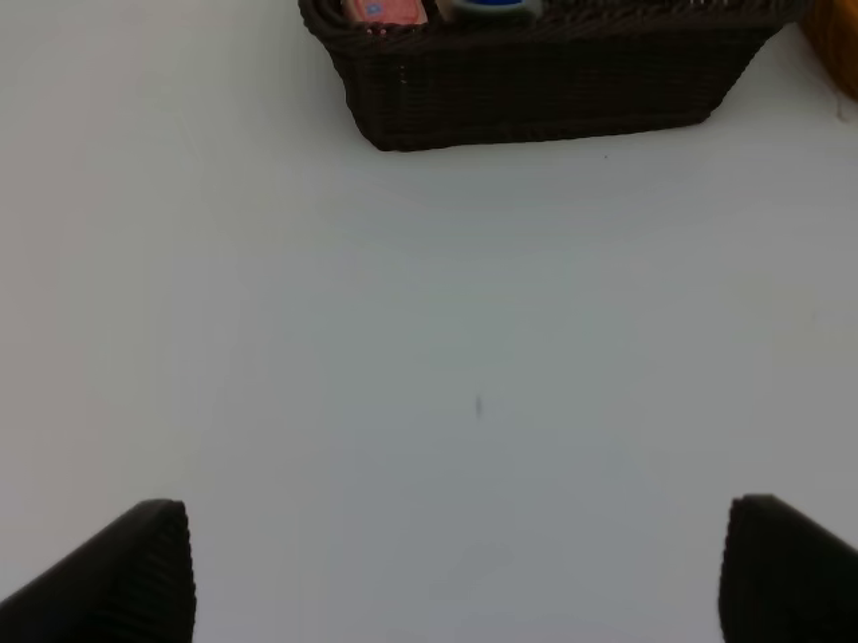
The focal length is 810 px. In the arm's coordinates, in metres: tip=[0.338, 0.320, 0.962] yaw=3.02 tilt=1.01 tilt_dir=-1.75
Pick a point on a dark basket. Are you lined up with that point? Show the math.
Dark basket: pixel (536, 79)
Going straight down, the gripper lands: below the picture
Offset right in the picture ≈ 0.075 m
Offset up in the picture ≈ 0.343 m
Picture right, in the arm's axes = (cos(yaw), sin(yaw)) = (cos(3.02), sin(3.02)) = (-0.993, 0.121)
Picture up, in the arm's axes = (-sin(yaw), cos(yaw)) = (-0.121, -0.993)
Move = offset right × picture right + offset up × picture up = 0.075 × (-0.993, 0.121) + 0.343 × (-0.121, -0.993) = (-0.116, -0.332) m
Target = tip + move = (0.338, 0.320) + (-0.116, -0.332) = (0.222, -0.012) m
Distance to move = √((-0.116)² + (-0.332)²) = 0.352 m
Lined up (within 0.02 m)? 0.352 ≥ 0.02, so no
